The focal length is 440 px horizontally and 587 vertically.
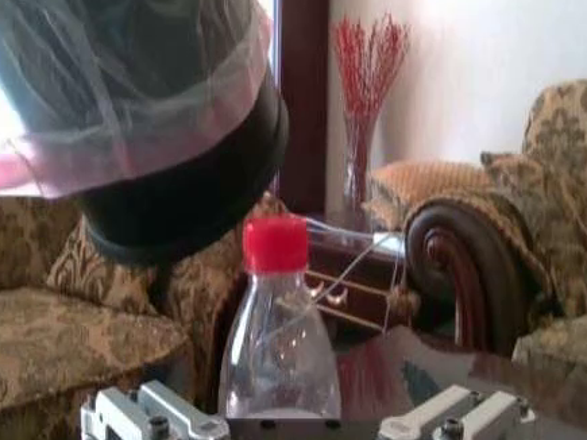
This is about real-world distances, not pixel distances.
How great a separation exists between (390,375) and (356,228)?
1208mm

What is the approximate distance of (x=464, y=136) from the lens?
6.822 feet

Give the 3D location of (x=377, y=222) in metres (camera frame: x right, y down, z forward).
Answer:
(0.350, 0.006, 1.876)

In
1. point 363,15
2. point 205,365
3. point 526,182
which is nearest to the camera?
point 205,365

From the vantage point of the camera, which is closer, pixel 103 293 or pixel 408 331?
pixel 408 331

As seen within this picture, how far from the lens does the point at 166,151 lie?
0.328 metres

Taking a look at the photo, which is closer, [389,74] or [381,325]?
[381,325]

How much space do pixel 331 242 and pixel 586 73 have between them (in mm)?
1115

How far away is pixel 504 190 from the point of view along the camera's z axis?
1.273m

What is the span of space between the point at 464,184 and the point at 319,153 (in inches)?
41.33

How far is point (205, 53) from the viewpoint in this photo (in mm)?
315

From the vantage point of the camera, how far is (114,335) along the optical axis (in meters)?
0.901

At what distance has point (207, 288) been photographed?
1024 millimetres

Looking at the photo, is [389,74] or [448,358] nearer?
[448,358]

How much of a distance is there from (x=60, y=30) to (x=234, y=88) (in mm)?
126

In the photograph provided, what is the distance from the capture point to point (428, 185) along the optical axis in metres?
1.669

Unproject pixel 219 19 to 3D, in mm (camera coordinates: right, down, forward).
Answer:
(-54, -109, 314)

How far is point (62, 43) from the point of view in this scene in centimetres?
26.8

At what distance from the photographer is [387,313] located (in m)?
1.370

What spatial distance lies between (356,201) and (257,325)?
2.078m

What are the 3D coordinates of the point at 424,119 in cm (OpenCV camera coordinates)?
(64.3, -37.3, 220.8)

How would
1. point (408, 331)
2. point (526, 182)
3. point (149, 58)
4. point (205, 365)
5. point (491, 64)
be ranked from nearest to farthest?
point (149, 58)
point (408, 331)
point (205, 365)
point (526, 182)
point (491, 64)

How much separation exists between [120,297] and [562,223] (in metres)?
1.139
